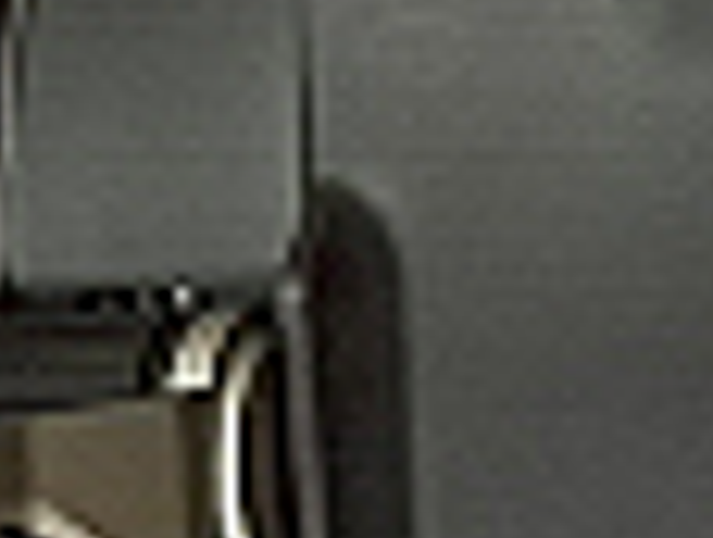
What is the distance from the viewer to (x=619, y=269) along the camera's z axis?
0.457 m

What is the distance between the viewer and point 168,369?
418mm

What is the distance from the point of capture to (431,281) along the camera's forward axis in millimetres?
468

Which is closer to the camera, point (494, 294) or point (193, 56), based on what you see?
point (494, 294)

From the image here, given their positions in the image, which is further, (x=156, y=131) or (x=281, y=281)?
(x=156, y=131)

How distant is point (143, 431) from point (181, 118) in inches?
8.54

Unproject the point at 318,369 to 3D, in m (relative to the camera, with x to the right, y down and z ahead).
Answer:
(-0.016, 0.039, 0.459)

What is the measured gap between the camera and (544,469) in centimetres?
45.4

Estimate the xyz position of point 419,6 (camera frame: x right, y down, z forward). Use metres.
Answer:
(0.025, -0.110, 0.484)

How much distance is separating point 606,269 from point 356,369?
101 mm

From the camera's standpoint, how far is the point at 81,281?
555 millimetres

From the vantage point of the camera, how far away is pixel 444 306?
467 mm

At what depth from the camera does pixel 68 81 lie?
0.581 meters

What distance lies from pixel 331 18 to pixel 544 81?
0.092 metres

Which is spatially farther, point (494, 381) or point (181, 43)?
point (181, 43)

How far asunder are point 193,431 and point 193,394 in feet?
0.044

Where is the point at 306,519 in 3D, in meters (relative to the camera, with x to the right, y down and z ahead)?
(-0.020, 0.095, 0.446)

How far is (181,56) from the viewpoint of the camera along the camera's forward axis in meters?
0.563

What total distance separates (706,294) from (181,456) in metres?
0.198

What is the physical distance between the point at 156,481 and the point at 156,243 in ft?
0.586

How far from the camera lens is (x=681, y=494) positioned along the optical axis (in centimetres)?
44.3
